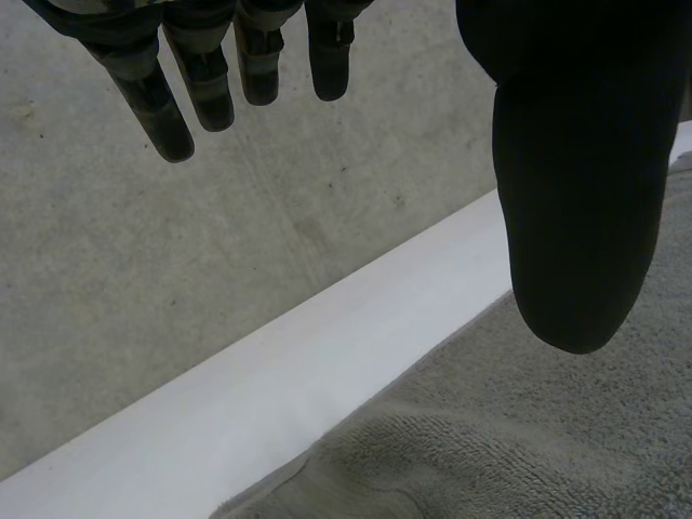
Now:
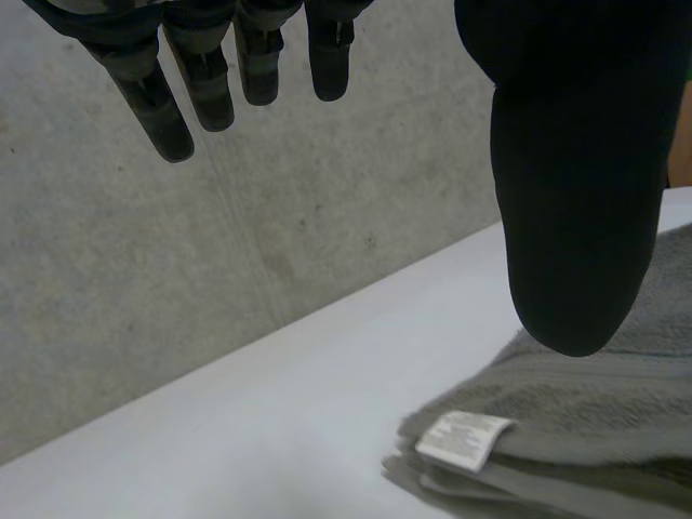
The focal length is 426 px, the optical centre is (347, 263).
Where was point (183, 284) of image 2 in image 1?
[219, 257]
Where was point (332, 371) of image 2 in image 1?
[378, 327]
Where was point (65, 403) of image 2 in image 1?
[120, 380]
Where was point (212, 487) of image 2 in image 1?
[276, 442]
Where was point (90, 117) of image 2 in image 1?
[111, 95]
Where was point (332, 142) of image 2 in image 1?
[352, 101]
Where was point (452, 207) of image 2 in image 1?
[478, 158]
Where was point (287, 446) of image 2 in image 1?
[344, 399]
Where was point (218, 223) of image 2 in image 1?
[247, 193]
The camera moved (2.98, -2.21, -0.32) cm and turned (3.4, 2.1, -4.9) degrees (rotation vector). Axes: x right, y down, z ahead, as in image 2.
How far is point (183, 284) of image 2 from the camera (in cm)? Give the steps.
Same point in image 1: (219, 257)
Lens distortion: small
Without the rotation = (219, 257) rotated by (-3.4, -2.1, 4.9) degrees = (202, 271)
Disparity in x = 202 - 183 = 19 px
Pixels from centre = 202 - 347 = -145 px
Depth = (focal length * move right - pixels from centre * move ahead) / disparity = (426 * 2.98 - (-145) * (-0.32)) / 19 = (1269.48 - 46.4) / 19 = 1223.08 / 19 = 64.4 cm
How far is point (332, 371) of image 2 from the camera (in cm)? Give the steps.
Same point in image 1: (378, 327)
Lens distortion: small
Without the rotation = (378, 327) rotated by (-3.4, -2.1, 4.9) degrees = (356, 355)
Disparity in x = 356 - 332 = 24 px
Pixels from centre = 356 - 347 = 9 px
Depth = (focal length * move right - pixels from centre * move ahead) / disparity = (426 * 2.98 - 9 * (-0.32)) / 24 = (1269.48 - (-2.88)) / 24 = 1272.36 / 24 = 53.0 cm
